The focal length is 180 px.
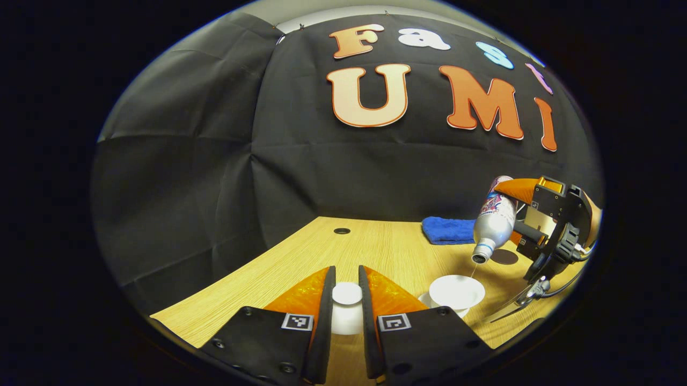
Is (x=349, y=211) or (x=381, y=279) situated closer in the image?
(x=381, y=279)

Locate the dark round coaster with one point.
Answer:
(504, 257)

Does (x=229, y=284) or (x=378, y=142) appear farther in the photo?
(x=378, y=142)

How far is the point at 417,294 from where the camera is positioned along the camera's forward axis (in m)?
0.24

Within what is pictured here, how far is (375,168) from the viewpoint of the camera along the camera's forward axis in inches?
23.96

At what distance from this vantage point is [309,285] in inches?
4.21

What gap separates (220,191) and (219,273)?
341mm

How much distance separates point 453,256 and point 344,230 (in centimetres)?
36.4

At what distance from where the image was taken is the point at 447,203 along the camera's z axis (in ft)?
1.84

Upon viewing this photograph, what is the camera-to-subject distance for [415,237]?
50.8 cm

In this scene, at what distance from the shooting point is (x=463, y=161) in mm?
489

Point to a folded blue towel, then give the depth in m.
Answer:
[448,229], 0.482 m

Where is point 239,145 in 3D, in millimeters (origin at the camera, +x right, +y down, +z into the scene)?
(-395, -218, 534)

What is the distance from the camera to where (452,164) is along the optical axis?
510mm

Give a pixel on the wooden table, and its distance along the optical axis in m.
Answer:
(375,246), 0.457 m

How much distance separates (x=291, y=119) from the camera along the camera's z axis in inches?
23.46

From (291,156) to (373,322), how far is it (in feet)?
2.17

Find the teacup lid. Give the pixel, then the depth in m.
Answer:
[347, 292], 0.099 m

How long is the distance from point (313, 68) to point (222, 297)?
0.89 m

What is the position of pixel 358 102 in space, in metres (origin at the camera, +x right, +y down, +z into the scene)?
(0.055, -0.400, 0.550)
